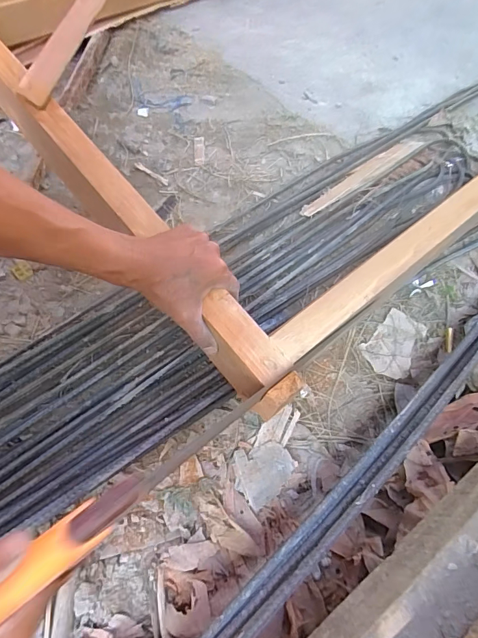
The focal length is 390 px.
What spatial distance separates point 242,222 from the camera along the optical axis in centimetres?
70.8

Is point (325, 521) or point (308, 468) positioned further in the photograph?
point (308, 468)

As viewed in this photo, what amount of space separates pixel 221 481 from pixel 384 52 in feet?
3.35

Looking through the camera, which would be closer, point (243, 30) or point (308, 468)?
point (308, 468)

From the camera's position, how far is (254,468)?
1.705 feet

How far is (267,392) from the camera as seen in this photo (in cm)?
42.1

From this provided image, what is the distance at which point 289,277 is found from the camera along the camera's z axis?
24.37 inches

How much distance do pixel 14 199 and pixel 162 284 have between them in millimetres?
154

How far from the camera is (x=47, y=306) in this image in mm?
622

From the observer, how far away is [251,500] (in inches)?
19.91

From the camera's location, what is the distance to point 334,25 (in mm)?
959

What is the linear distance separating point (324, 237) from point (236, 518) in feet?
1.47

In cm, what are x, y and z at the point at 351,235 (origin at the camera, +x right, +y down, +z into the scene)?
(19.0, -14.1, 66.6)

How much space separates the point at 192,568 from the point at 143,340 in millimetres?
294

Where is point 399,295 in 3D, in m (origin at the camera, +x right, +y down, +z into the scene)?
(0.263, -0.038, 0.645)

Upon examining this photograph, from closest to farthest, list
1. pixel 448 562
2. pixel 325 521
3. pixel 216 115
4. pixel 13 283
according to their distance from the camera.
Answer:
1. pixel 448 562
2. pixel 325 521
3. pixel 13 283
4. pixel 216 115

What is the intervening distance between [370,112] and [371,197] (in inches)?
11.03

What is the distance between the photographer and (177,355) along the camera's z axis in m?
0.56

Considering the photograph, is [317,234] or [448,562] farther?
[317,234]

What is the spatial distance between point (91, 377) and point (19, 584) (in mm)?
306

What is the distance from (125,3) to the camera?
33.17 inches

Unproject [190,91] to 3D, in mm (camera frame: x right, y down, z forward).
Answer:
(-104, -490, 850)

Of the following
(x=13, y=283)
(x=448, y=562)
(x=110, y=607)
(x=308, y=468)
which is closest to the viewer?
(x=448, y=562)
